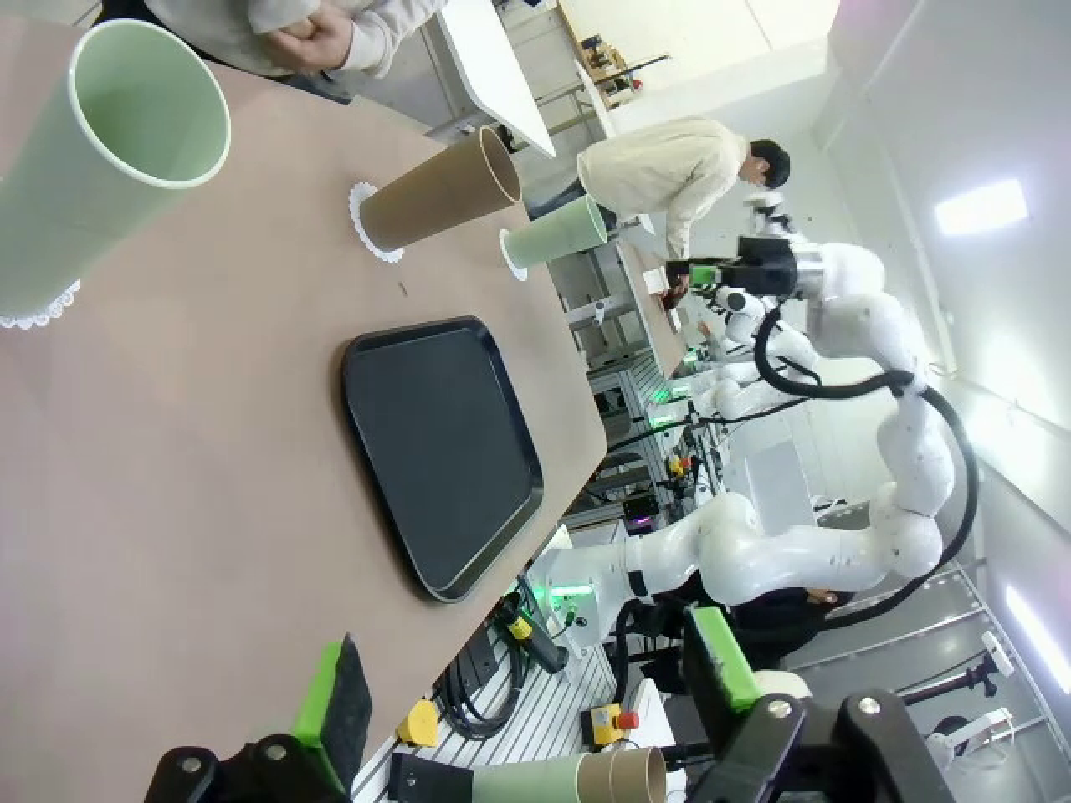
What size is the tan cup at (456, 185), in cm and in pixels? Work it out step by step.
Physical size ≈ 17.1 cm
Edge pixels: (365, 231), (509, 159)
Apparent size = √((509 − 365)² + (231 − 159)²) = 161 px
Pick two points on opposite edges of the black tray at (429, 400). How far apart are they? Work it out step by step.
Physical size ≈ 26.4 cm
Edge pixels: (402, 329), (490, 564)
Apparent size = √((490 − 402)² + (564 − 329)²) = 251 px
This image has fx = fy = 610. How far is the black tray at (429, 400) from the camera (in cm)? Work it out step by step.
Depth = focal length × physical size / apparent size = 610 × 26.4 / 251 = 64.2 cm
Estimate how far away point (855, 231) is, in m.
4.25
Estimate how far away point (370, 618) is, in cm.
45.1
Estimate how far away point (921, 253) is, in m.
3.40
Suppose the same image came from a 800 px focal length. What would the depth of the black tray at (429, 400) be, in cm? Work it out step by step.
Depth = focal length × physical size / apparent size = 800 × 26.4 / 251 = 84.1 cm
